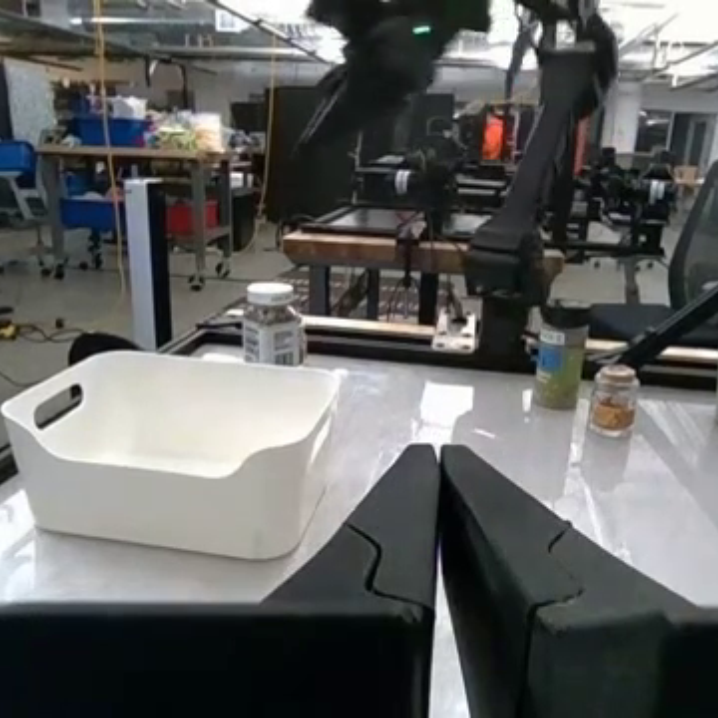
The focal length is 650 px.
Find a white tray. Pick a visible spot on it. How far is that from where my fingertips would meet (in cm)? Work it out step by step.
Where the fingertips would meet: at (443, 477), depth ≈ 11.0 cm
White tray: at (226, 427), depth ≈ 49.2 cm
Ahead = object depth - fingertip depth = 49.2 - 11.0 = 38.2 cm
Right of the fingertips ≈ -13.0 cm
Down from the fingertips ≈ 2.9 cm
Straight-line distance = √(ahead² + right² + down²) = √(38.2² + (-13.0)² + 2.9²) = 40.5 cm
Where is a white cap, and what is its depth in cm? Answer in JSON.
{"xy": [266, 292], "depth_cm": 53.9}
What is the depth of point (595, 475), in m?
0.51
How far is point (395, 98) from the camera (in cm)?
51.6
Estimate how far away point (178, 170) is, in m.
4.44
